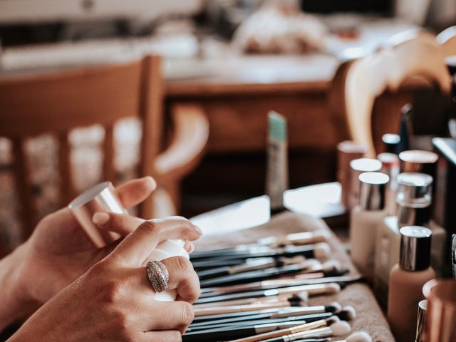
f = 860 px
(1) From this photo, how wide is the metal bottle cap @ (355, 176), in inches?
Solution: 1 inch.
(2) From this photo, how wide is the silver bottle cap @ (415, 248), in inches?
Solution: 1 inch.
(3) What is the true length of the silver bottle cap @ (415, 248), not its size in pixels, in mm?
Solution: 36 millimeters.
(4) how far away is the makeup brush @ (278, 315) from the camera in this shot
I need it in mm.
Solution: 726 millimeters.
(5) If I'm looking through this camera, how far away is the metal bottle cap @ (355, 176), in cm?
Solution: 89 centimeters.
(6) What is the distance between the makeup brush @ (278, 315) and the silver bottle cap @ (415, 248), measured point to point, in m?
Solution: 0.13 meters.
